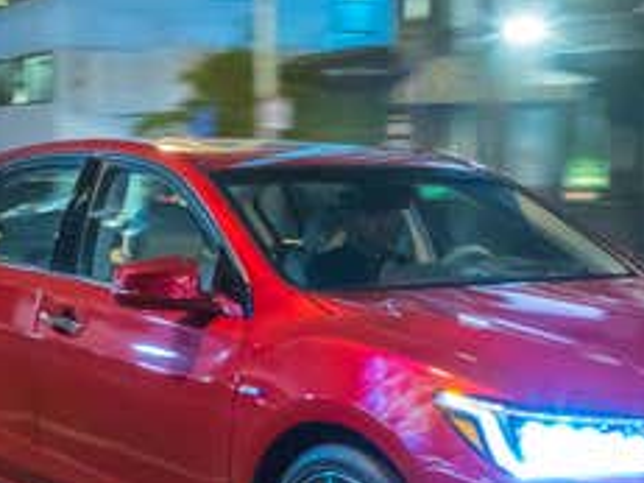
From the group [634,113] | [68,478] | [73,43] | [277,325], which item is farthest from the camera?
[73,43]

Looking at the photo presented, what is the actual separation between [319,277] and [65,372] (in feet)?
3.56

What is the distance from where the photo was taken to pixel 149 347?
17.6 ft

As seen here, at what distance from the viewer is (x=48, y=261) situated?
6.16 meters

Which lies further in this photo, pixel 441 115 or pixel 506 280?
pixel 441 115

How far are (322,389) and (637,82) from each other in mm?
24067

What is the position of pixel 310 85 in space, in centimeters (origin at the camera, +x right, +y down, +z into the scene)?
(-22, -321, 3455)

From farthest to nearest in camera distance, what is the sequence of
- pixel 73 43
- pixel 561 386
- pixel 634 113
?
1. pixel 73 43
2. pixel 634 113
3. pixel 561 386

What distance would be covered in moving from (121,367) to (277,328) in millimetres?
781

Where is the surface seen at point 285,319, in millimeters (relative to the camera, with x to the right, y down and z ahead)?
(-105, 229, 4905)

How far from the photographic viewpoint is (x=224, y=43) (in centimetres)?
5180

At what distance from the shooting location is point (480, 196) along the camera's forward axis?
6.14 metres

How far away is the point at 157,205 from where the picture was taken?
5.88 meters

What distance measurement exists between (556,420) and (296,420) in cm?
89

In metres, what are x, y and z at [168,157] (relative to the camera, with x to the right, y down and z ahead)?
(-0.52, -0.29, 5.82)

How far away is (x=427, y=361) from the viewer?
4380mm

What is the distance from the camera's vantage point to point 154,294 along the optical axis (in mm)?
5110

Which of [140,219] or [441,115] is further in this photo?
[441,115]

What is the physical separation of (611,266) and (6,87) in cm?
5058

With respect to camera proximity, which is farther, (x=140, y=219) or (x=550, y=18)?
(x=550, y=18)

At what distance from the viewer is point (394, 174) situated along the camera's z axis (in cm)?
599

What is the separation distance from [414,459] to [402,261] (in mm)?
1339

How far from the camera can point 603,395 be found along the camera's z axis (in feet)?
13.4
